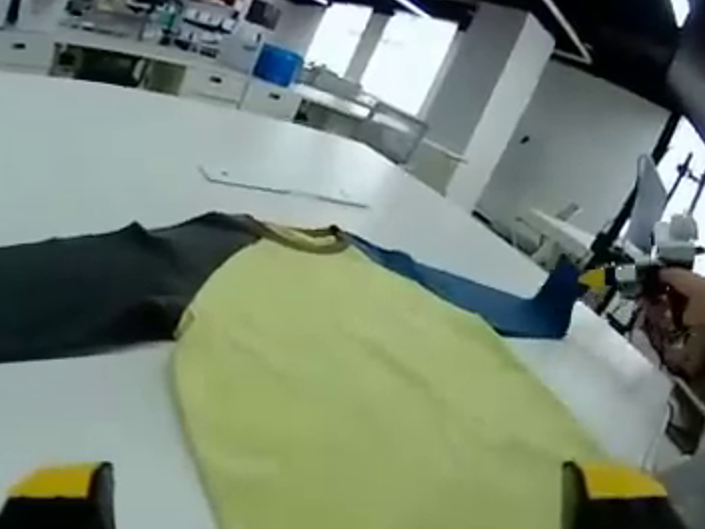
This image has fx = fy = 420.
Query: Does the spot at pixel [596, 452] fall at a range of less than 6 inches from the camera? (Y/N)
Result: N
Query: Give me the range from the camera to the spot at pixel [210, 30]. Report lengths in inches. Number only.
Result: 208.6
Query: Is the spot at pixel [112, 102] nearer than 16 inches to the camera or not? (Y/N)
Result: N
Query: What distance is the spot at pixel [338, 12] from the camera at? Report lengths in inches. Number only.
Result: 252.5
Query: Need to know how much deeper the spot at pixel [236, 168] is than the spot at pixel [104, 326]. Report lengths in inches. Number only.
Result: 15.5
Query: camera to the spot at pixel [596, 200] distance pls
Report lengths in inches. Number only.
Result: 172.4
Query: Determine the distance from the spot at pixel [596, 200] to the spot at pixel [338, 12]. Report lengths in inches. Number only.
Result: 203.8
